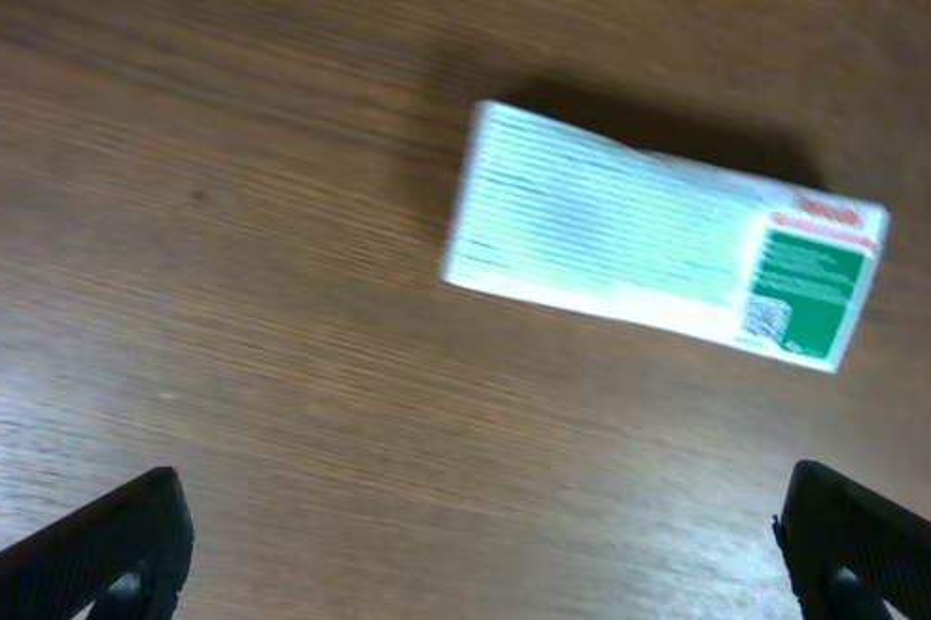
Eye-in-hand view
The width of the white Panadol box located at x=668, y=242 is 0.047 meters.
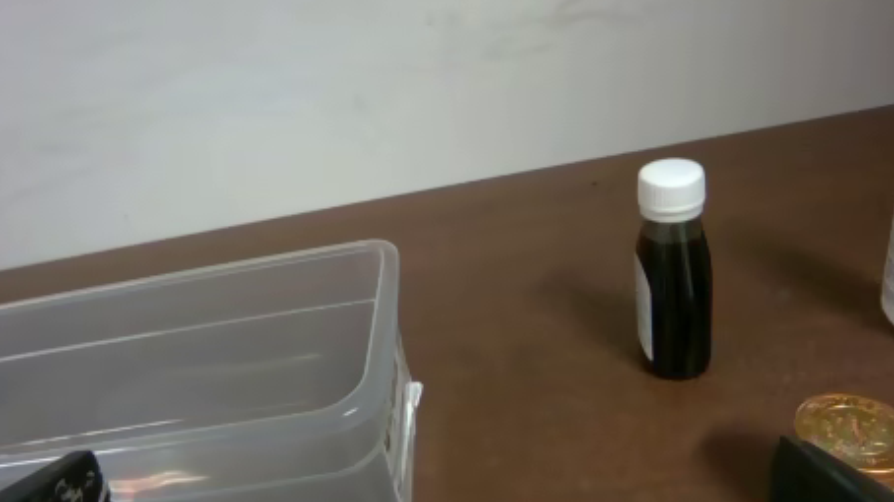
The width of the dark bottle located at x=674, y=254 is 0.034 meters.
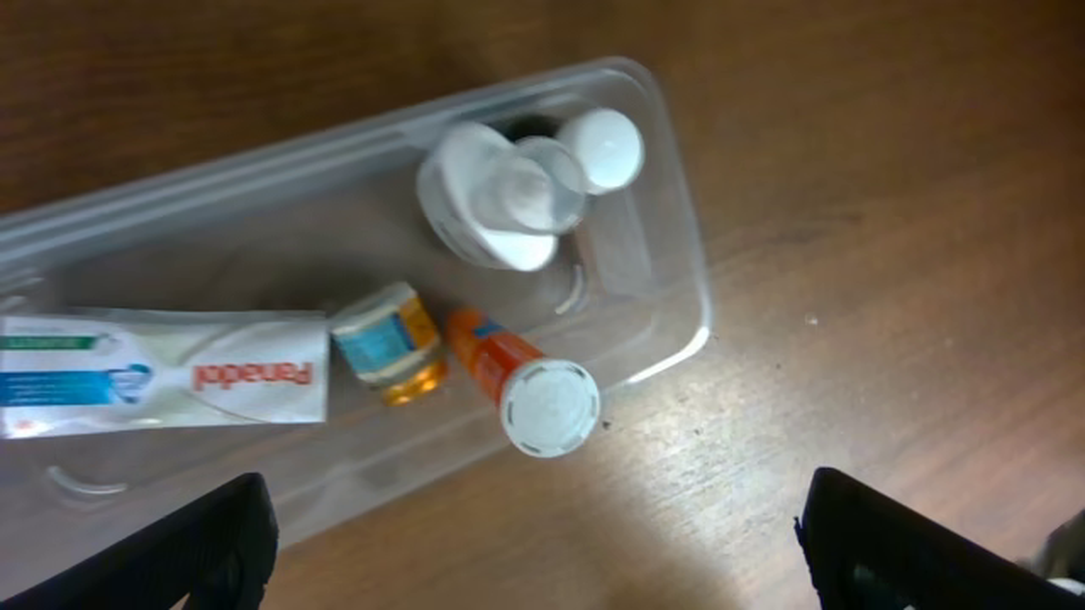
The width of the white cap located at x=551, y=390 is 0.035 meters.
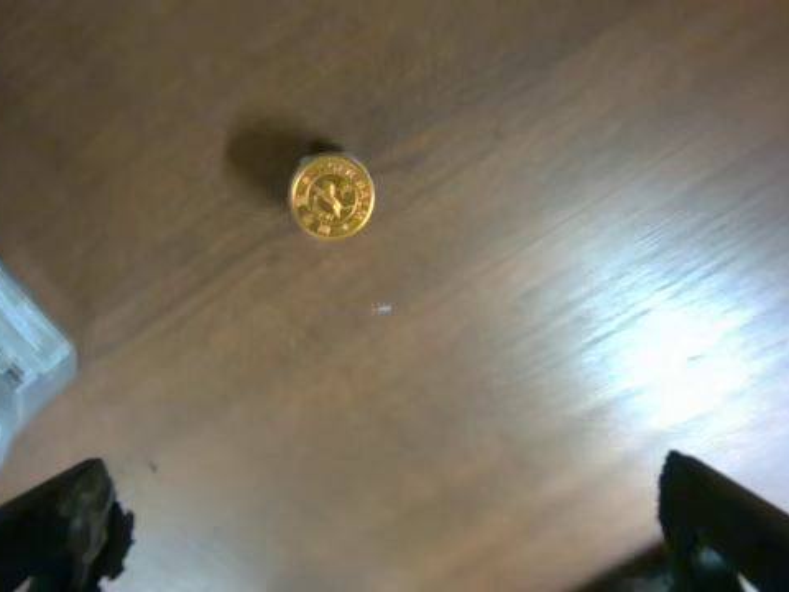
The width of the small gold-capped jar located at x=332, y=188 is 0.039 meters.
